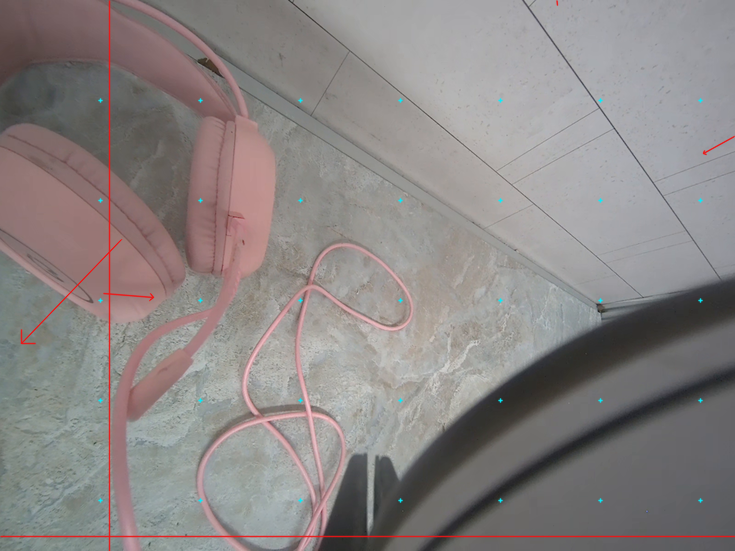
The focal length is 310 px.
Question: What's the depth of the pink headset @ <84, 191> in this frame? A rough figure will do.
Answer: About 6 in.

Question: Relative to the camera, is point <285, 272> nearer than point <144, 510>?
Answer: No.

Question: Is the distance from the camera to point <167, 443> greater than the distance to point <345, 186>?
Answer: No.

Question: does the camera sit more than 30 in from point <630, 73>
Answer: No.

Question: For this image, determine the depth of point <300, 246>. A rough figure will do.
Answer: About 12 in.

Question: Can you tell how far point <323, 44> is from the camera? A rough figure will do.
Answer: About 12 in.

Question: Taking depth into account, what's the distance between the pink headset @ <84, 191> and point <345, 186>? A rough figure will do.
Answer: About 10 in.

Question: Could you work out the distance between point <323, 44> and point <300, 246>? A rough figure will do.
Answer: About 7 in.

